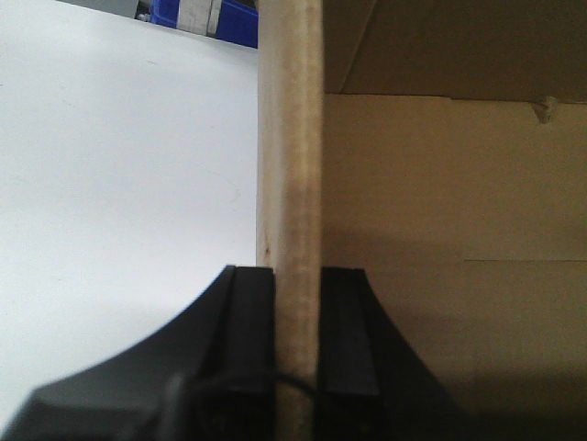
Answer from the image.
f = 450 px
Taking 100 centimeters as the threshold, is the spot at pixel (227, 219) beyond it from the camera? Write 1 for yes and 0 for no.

0

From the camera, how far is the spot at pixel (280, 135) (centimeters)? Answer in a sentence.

The spot at pixel (280, 135) is at a depth of 9.2 centimeters.

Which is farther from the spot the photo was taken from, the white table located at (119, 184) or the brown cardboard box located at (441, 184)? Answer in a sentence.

Of the white table located at (119, 184) and the brown cardboard box located at (441, 184), the camera is farther from the white table.

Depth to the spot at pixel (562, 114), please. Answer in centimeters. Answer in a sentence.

From the lens, the spot at pixel (562, 114) is about 36.3 centimeters away.

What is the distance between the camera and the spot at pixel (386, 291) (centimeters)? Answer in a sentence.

Measured from the camera, the spot at pixel (386, 291) is 30.8 centimeters away.

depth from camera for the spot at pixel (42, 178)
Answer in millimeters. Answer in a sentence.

The depth of the spot at pixel (42, 178) is 463 millimeters.

